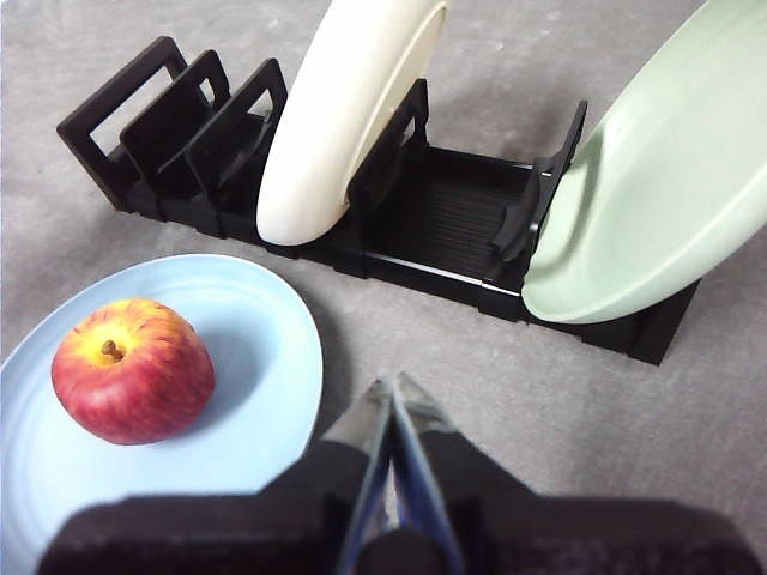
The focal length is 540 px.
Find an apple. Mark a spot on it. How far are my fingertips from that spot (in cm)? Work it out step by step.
Where the fingertips would meet: pixel (397, 415), depth ~ 12.3 cm
Apple: pixel (133, 370), depth ~ 25.4 cm
Ahead = object depth - fingertip depth = 25.4 - 12.3 = 13.1 cm
Right of the fingertips ~ -12.2 cm
Down from the fingertips ~ 1.0 cm
Distance = sqrt(ahead**2 + right**2 + down**2) = sqrt(13.1**2 + (-12.2)**2 + 1.0**2) = 17.9 cm
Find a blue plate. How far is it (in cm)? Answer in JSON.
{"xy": [258, 397], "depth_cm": 30.5}
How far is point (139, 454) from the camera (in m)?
0.30
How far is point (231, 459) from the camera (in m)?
0.29
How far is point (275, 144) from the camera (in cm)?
22.5
